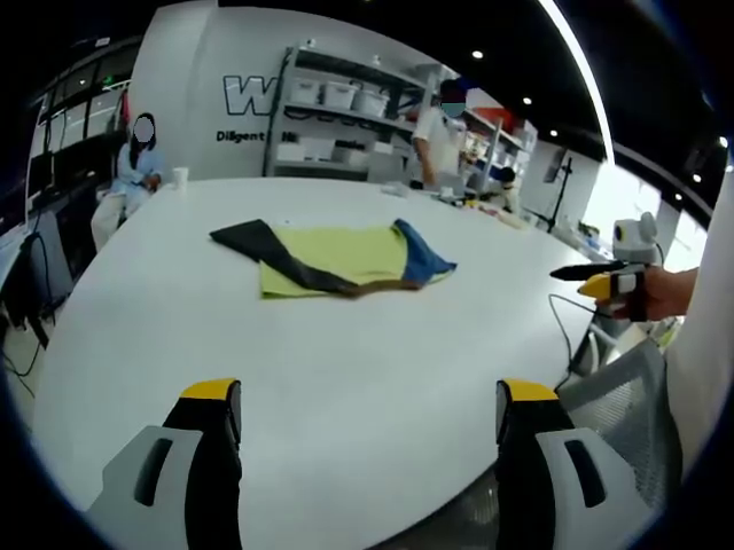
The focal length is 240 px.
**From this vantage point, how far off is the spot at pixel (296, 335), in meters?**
0.27 m

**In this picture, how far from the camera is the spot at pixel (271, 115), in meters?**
2.04 m

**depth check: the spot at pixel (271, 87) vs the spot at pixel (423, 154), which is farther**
The spot at pixel (271, 87)

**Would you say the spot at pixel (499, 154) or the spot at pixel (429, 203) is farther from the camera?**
The spot at pixel (499, 154)

